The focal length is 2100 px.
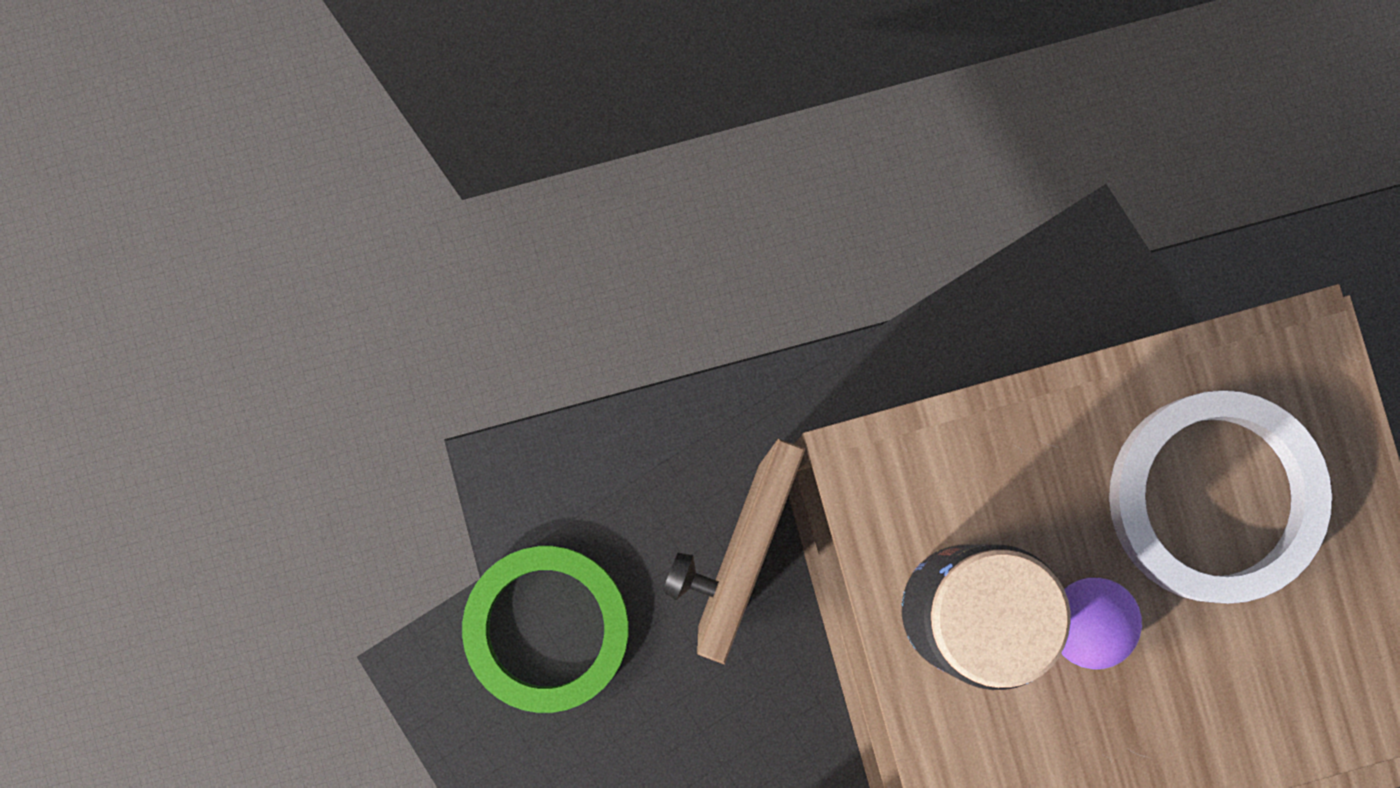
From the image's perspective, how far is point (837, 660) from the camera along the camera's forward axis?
1349 millimetres

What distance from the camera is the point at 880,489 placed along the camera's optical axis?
3.340 ft

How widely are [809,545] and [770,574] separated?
0.034 meters

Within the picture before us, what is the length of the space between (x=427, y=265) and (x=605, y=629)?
3.329ft

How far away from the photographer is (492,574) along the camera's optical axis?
1343 mm

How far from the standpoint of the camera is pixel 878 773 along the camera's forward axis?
1.344 metres

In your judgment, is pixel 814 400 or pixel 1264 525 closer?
pixel 1264 525

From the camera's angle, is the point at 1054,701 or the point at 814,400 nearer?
the point at 1054,701

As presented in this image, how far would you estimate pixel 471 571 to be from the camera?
2.260 meters

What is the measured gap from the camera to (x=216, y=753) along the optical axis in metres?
2.247

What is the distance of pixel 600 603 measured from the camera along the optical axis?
4.400 ft

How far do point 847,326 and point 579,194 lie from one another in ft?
1.066

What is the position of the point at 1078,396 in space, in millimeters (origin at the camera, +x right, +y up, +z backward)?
(184, -1, -1021)

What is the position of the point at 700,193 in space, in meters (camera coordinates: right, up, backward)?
(0.001, 0.218, -2.289)

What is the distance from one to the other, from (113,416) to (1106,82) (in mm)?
1138

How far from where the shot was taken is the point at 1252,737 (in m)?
1.009

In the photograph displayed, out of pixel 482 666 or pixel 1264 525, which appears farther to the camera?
pixel 482 666
